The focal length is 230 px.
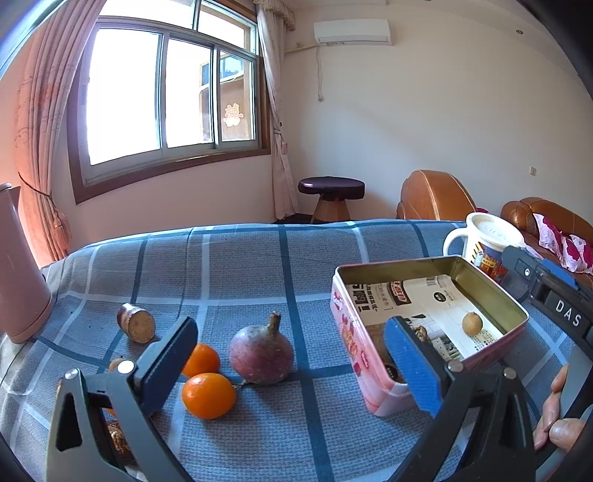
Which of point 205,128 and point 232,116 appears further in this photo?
point 232,116

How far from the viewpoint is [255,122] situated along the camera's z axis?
1914mm

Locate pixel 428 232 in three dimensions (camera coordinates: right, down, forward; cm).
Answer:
(22.3, -3.4, 31.4)

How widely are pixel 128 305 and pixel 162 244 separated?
0.114 metres

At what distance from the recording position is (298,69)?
6.139 ft

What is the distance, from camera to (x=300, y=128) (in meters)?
2.198

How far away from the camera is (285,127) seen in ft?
7.341

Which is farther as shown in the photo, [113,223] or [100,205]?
[113,223]

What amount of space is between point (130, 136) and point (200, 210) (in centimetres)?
71.6

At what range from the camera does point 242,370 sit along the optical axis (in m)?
0.149

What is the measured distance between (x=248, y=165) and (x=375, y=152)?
1.282m

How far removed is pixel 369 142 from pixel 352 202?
26.82 inches

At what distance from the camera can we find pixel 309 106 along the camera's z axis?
2054 millimetres

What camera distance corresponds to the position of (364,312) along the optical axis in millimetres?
234

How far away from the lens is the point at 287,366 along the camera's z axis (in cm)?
15.8

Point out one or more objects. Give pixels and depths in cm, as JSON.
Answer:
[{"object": "pomegranate", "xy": [261, 352], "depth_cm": 15.1}, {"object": "checked tabletop", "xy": [241, 267], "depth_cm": 28.4}]

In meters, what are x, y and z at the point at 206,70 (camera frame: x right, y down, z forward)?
(-0.644, -1.422, 1.244)

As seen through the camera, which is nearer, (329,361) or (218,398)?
(218,398)
